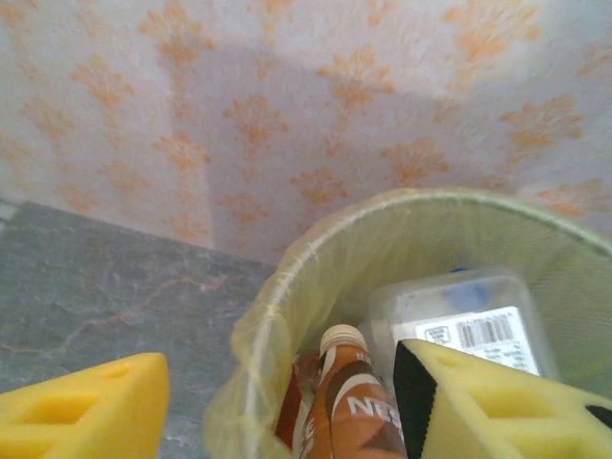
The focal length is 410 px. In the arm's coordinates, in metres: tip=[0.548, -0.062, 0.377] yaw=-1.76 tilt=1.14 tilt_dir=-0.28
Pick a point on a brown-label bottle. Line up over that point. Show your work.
Brown-label bottle: pixel (347, 401)
Going straight down, the gripper lands at: (242, 433)
Offset right in the picture ≈ 0.057 m
Offset up in the picture ≈ 0.023 m
Picture right, in the arm's axes = (cos(yaw), sin(yaw)) = (cos(-1.76), sin(-1.76)) = (-0.188, -0.982)
Picture up, in the arm's axes = (-sin(yaw), cos(yaw)) = (0.982, -0.188)
Move = offset right × picture right + offset up × picture up = 0.057 × (-0.188, -0.982) + 0.023 × (0.982, -0.188) = (0.012, -0.060) m
Target = tip + move = (0.548, -0.062) + (0.012, -0.060) = (0.560, -0.122) m
Length of the move = √(0.012² + (-0.060)²) = 0.061 m
Lined up to begin with (within 0.02 m)? 0.061 ≥ 0.02, so no
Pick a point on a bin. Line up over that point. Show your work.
Bin: pixel (364, 225)
Going straight down, the gripper lands at: (242, 433)
Offset right in the picture ≈ 0.066 m
Offset up in the picture ≈ 0.111 m
Picture right, in the arm's axes = (cos(yaw), sin(yaw)) = (cos(-1.76), sin(-1.76)) = (-0.188, -0.982)
Picture up, in the arm's axes = (-sin(yaw), cos(yaw)) = (0.982, -0.188)
Move = offset right × picture right + offset up × picture up = 0.066 × (-0.188, -0.982) + 0.111 × (0.982, -0.188) = (0.097, -0.086) m
Target = tip + move = (0.548, -0.062) + (0.097, -0.086) = (0.645, -0.148) m
Length of the move = √(0.097² + (-0.086)²) = 0.130 m
Lined up to begin with (within 0.02 m)? 0.130 ≥ 0.02, so no
